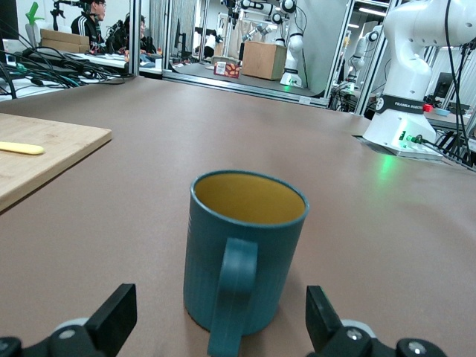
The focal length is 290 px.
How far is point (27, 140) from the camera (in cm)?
41.6
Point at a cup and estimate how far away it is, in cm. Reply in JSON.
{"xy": [220, 300], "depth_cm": 15.2}
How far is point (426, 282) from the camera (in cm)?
29.2
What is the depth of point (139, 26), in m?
1.340
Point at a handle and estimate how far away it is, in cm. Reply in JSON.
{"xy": [240, 256], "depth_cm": 15.2}
